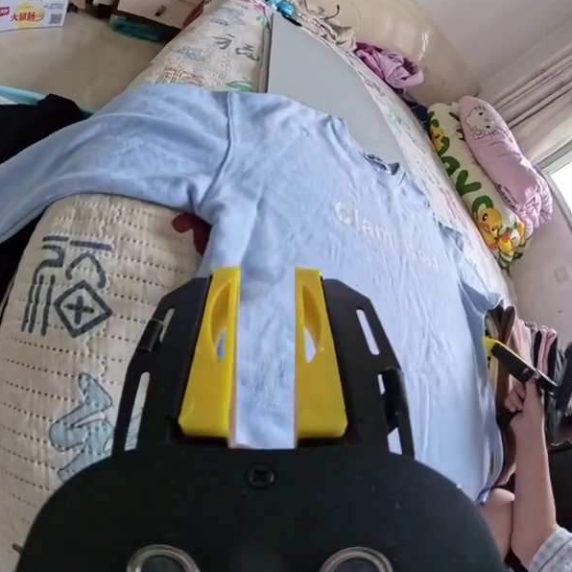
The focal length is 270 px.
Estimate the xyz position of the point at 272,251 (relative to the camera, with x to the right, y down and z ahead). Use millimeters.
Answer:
(-12, -28, 223)

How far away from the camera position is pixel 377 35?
129.6cm

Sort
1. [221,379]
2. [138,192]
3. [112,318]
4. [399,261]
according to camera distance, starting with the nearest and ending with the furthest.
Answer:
[221,379]
[112,318]
[138,192]
[399,261]

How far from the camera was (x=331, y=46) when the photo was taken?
978 millimetres

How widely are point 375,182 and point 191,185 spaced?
0.34 metres

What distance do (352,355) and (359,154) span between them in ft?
1.48

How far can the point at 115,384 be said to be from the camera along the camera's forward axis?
131mm

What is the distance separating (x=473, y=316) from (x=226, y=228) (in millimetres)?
538

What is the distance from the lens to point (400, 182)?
502 millimetres

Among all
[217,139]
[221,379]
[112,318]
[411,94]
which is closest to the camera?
[221,379]

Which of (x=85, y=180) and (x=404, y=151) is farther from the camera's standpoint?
(x=404, y=151)

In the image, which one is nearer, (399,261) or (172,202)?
(172,202)

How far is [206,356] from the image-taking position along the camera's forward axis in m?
0.08

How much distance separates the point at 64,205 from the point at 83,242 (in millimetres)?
46

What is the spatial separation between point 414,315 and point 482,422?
0.29m

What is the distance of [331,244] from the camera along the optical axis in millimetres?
277

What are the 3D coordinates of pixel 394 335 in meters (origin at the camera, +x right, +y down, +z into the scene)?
(0.122, 0.056, 0.287)

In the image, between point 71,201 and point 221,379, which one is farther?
point 71,201

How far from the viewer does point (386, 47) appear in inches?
53.38

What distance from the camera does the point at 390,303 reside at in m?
0.30

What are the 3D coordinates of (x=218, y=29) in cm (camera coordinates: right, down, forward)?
(-14.6, -58.5, 42.5)

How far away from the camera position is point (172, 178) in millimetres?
193

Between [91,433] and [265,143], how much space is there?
1.023ft
